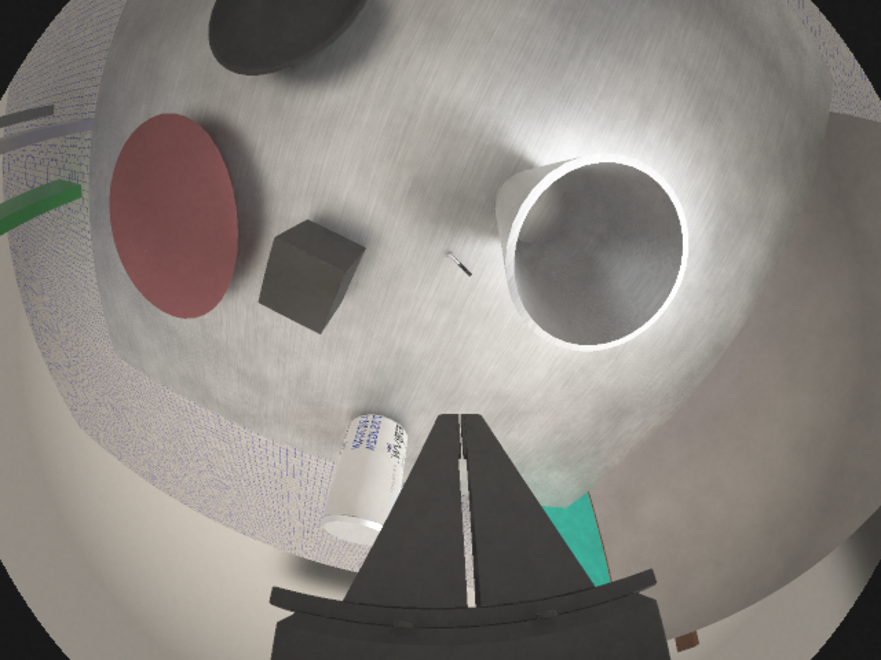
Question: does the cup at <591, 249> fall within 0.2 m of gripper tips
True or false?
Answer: true

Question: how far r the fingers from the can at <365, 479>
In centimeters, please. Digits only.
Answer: 16.4

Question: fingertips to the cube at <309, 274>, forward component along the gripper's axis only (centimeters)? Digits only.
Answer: 8.2

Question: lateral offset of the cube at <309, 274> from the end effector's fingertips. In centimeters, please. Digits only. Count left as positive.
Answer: +8.6

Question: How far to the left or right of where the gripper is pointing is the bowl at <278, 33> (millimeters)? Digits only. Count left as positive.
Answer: +120

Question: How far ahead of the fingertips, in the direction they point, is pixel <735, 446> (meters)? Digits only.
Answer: 0.043

